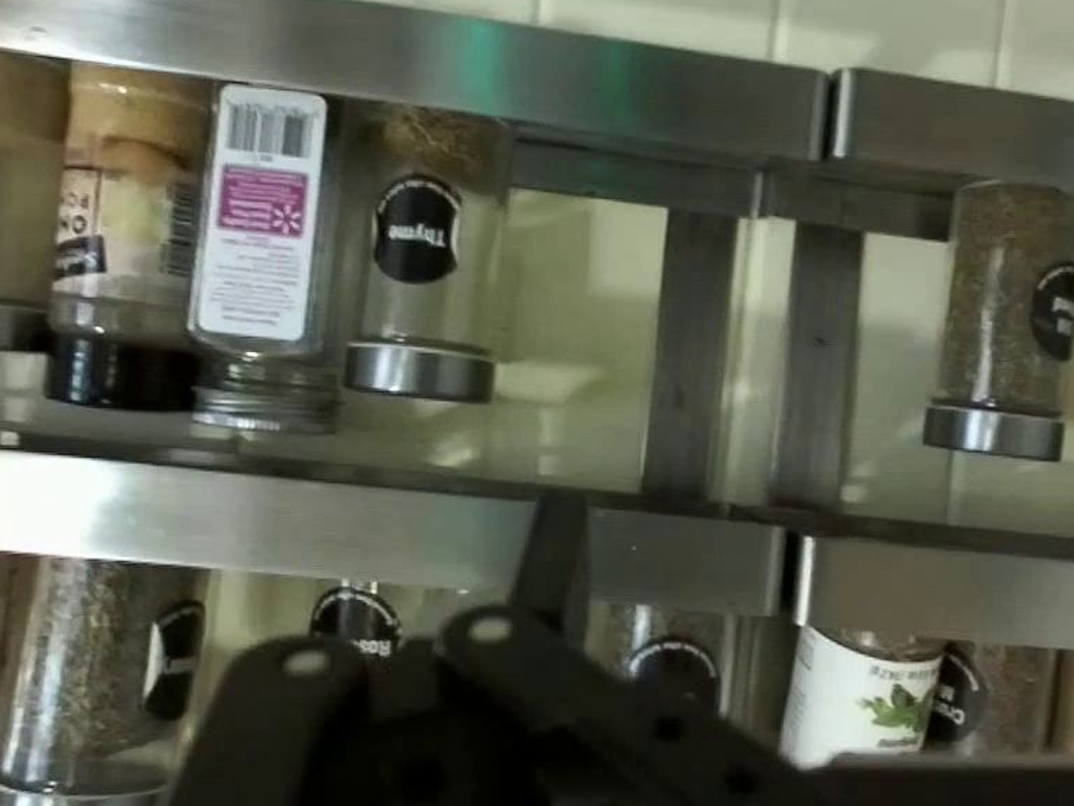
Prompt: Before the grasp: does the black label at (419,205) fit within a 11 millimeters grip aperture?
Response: no

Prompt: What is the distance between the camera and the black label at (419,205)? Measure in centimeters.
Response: 29.4 centimeters from the camera.

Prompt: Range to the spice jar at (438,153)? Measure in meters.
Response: Estimated at 0.296 meters.

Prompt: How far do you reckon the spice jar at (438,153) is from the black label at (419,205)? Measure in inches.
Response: Approximately 0.6 inches.

